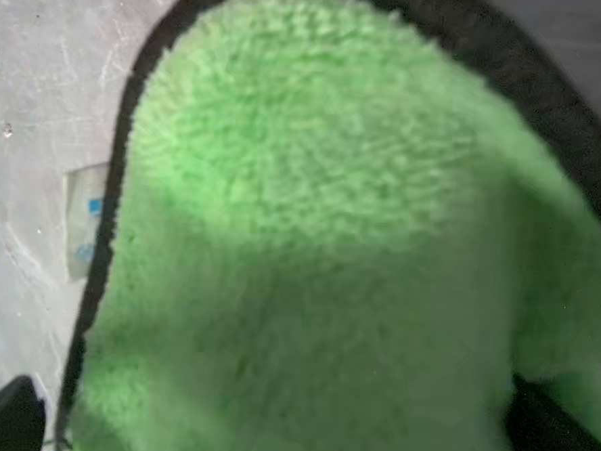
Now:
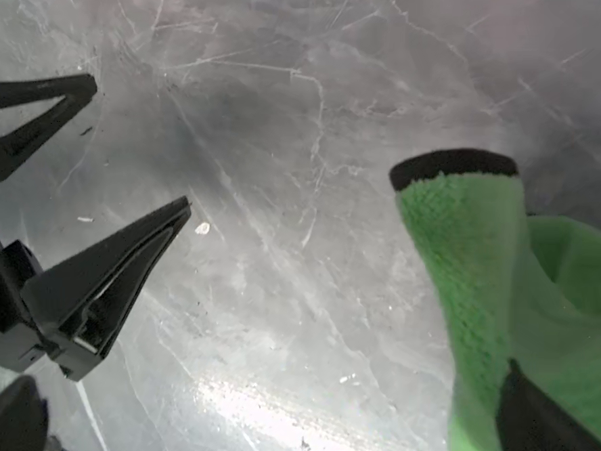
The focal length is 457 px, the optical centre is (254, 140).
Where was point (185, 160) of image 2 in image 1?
hidden
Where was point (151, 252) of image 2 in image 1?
moved
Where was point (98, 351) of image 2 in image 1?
moved
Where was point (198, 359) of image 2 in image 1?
out of view
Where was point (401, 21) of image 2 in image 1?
out of view
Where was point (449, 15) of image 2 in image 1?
out of view
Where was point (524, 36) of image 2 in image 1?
out of view
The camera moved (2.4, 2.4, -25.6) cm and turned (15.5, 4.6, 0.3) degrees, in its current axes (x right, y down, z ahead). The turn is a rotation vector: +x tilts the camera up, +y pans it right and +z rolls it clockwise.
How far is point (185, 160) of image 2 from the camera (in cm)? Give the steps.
Same point in image 1: hidden, so can't triangulate
Depth ≈ 38.9 cm
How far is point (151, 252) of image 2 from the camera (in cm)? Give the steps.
Same point in image 1: it moved, so can't triangulate
Depth ≈ 20.8 cm
